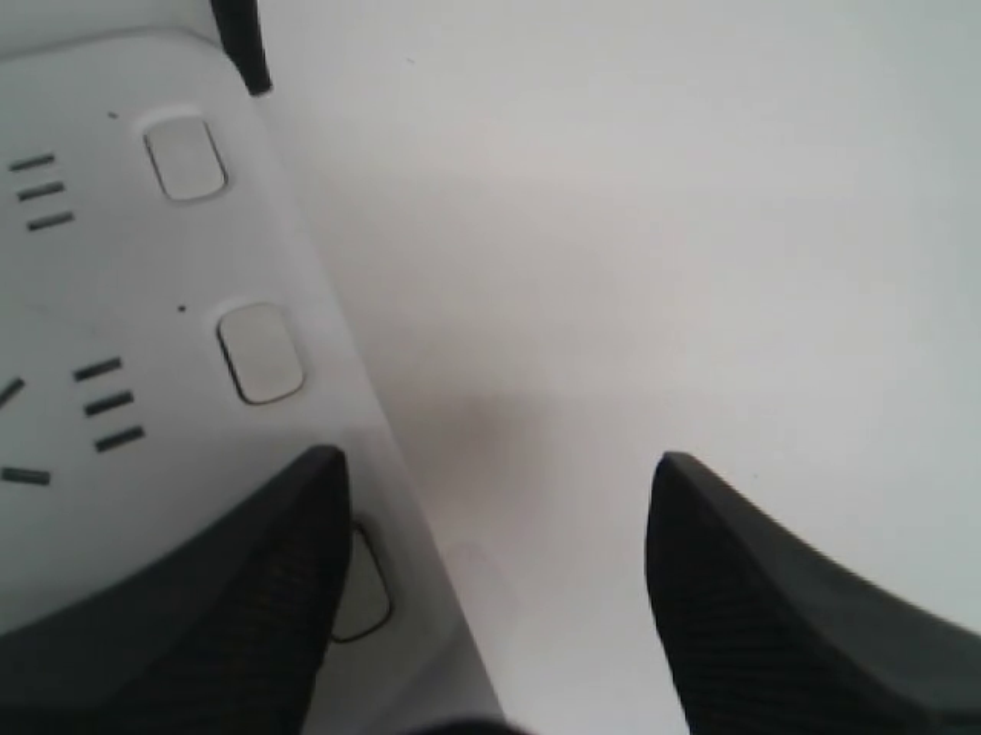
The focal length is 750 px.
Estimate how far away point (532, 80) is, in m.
0.180
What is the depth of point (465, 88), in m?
0.176
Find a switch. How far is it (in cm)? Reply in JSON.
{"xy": [261, 351], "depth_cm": 12.3}
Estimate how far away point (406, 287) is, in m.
0.162
